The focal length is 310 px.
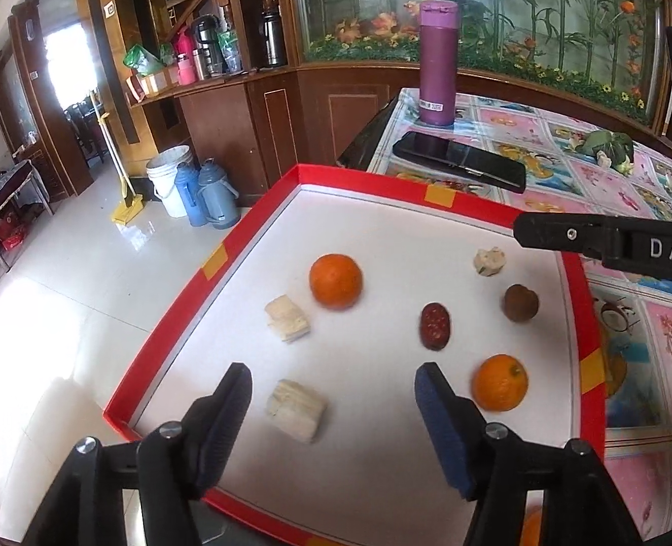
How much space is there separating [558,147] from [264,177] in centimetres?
136.4

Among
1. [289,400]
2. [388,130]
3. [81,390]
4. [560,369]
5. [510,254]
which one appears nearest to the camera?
[289,400]

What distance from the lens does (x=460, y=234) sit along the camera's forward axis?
24.9 cm

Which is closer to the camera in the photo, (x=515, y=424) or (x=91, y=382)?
(x=515, y=424)

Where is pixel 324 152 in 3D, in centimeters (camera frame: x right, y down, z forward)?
(-5.5, -60.9, 150.1)

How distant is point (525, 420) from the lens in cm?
14.0

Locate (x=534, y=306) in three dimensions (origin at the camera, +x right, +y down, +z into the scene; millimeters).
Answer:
(131, 20, 175)

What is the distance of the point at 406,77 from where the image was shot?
1100 millimetres

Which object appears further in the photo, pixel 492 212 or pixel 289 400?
pixel 492 212

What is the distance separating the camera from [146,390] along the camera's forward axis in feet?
0.500

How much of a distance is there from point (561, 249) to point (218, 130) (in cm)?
159.9

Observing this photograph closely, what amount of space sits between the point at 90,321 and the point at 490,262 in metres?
1.720

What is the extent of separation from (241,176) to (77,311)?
3.950ft

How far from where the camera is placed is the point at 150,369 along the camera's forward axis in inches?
6.12

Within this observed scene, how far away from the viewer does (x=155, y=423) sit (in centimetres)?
14.5

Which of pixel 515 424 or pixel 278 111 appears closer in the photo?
pixel 515 424

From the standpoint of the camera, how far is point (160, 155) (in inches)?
62.89

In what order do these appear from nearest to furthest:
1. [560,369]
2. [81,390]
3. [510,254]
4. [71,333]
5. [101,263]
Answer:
[560,369]
[510,254]
[81,390]
[71,333]
[101,263]

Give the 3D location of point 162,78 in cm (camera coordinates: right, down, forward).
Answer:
(-96.0, -110.1, 129.7)

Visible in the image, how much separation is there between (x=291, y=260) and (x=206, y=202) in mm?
1454

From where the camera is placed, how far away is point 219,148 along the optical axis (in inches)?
57.52

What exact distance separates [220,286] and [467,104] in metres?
0.579

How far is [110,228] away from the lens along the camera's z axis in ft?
5.907
